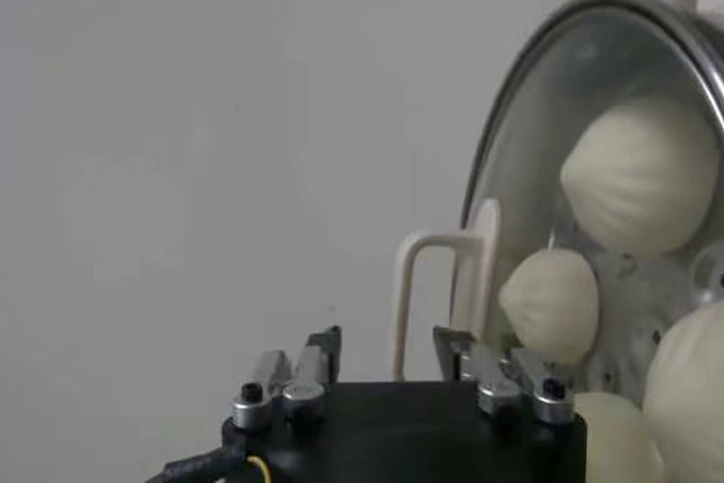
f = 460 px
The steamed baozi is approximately 3 inches in width.
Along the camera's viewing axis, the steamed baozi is 8 inches out.
